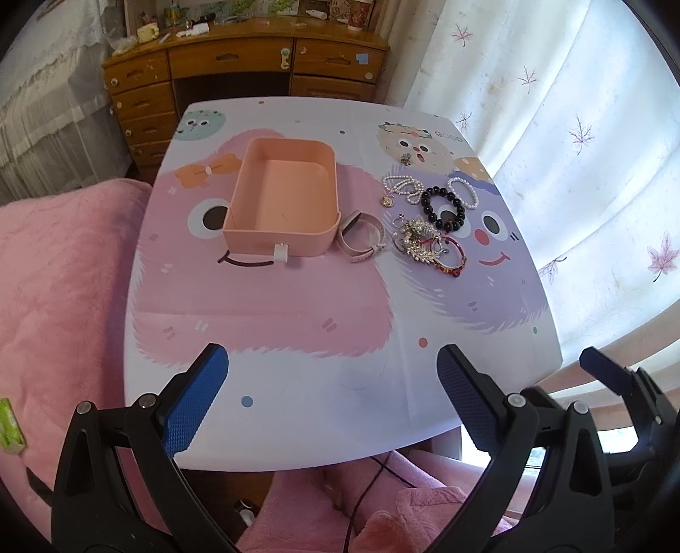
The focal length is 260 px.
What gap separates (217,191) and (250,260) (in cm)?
13.3

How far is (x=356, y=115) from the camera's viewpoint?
0.506 m

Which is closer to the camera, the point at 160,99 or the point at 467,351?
the point at 467,351

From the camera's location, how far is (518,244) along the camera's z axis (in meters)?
0.419

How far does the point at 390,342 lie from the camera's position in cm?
29.7

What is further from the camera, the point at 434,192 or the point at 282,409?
the point at 434,192

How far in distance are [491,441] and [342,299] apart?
0.840 feet

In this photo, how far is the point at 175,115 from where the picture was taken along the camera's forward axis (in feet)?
2.854

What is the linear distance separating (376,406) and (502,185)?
0.512 meters

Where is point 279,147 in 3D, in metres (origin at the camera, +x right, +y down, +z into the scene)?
(-0.085, -0.188, 0.376)

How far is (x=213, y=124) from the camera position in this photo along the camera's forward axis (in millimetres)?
426

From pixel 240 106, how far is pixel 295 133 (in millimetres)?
164

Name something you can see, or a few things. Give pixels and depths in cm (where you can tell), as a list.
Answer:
- black bead bracelet [443,207]
- pale wristband watch [361,236]: 35.7 cm
- pearl bracelet [463,192]
- empty pink box [283,199]: 36.1 cm
- pink blanket [55,277]
- cartoon-print table [297,306]: 29.7 cm

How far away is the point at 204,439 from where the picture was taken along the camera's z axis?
20.9 cm

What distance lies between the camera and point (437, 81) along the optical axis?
1.797 ft

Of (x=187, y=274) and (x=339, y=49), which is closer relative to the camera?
(x=187, y=274)

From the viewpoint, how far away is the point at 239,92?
851 millimetres

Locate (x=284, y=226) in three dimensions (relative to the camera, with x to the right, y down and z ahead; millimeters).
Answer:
(-65, -54, 341)
